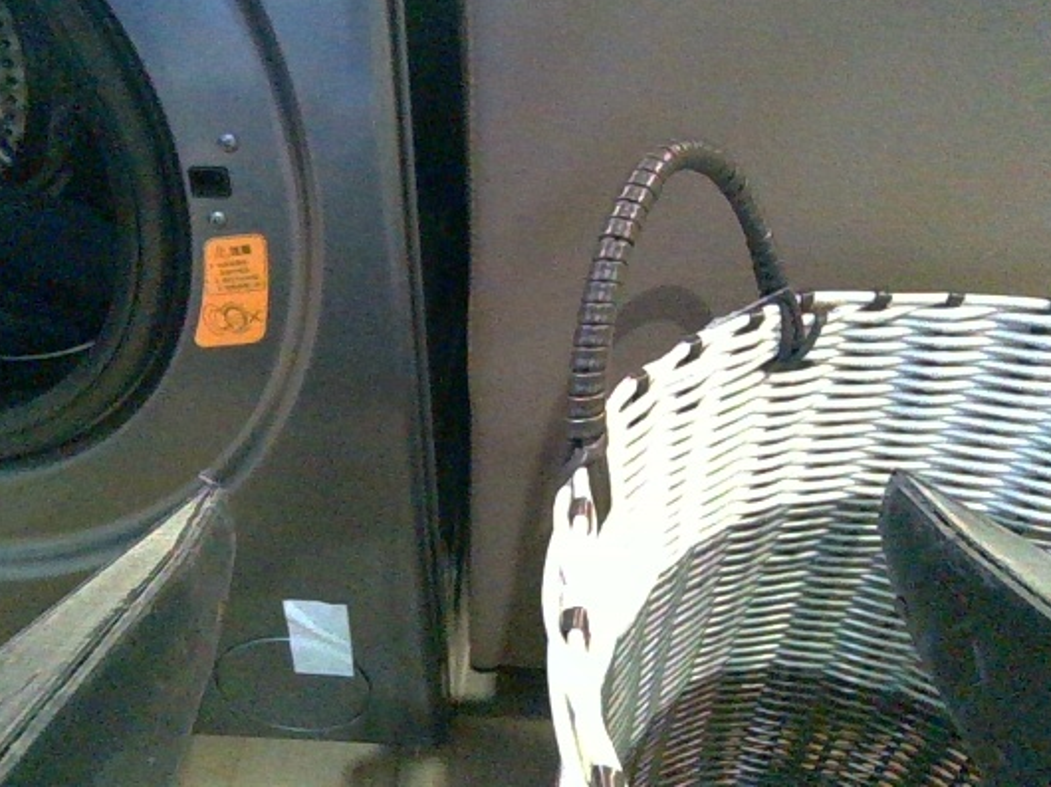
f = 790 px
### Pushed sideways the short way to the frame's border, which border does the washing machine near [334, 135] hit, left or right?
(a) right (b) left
b

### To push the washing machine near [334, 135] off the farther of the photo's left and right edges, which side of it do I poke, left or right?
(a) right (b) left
b

